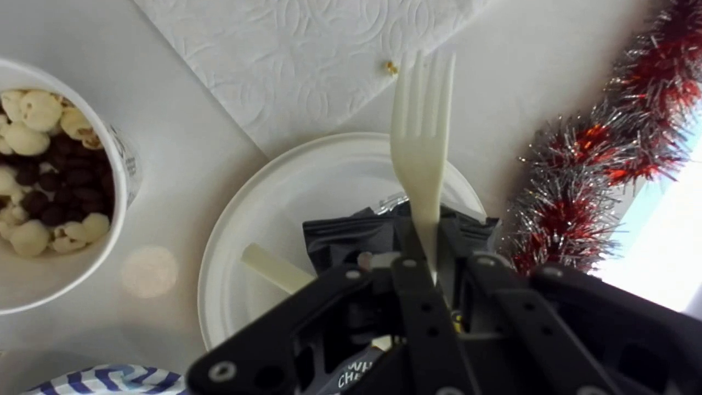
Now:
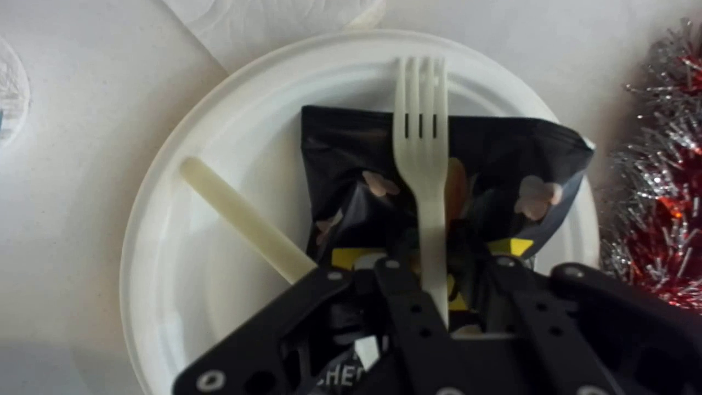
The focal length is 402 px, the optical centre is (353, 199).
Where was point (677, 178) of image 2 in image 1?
[540, 222]
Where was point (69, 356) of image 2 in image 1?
[160, 334]
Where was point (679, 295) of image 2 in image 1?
hidden
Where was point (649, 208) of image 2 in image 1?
[526, 239]
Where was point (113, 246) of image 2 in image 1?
[190, 264]
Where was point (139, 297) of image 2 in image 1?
[211, 296]
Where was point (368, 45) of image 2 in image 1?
[354, 143]
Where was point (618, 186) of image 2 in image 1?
[511, 222]
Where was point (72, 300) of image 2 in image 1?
[163, 298]
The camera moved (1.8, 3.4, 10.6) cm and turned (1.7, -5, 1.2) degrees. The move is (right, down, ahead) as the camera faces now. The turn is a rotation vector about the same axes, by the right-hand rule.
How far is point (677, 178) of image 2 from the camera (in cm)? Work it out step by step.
Same point in image 1: (540, 222)
Lens distortion: small
Corrected for the turn = (540, 222) rotated by (-1.7, 5, -1.2) degrees = (586, 231)
Shift in x = 586 - 677 = -91 px
Pixels from centre = 586 - 353 = 233 px
Depth = (focal length * move right - pixels from centre * move ahead) / shift = (402 * 1.8 - 233 * 10.6) / (-91) = (723.6 - 2469.8) / (-91) = -1746.2 / (-91) = 19.2 cm
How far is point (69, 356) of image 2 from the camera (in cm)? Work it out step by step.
Same point in image 1: (160, 334)
Lens distortion: small
Corrected for the turn = (160, 334) rotated by (-1.7, 5, -1.2) degrees = (203, 346)
Shift in x = 203 - 69 = 134 px
Pixels from centre = 203 - 353 = -150 px
Depth = (focal length * move right - pixels from centre * move ahead) / shift = (402 * 1.8 - (-150) * 10.6) / 134 = (723.6 - (-1590)) / 134 = 2313.6 / 134 = 17.3 cm
